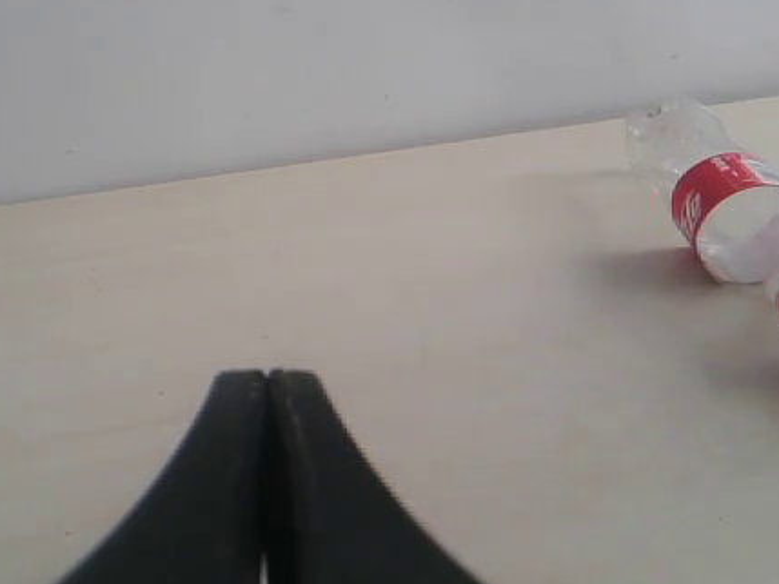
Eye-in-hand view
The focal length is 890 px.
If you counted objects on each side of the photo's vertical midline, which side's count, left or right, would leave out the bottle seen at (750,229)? left
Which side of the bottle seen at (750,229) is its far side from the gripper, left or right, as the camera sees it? right
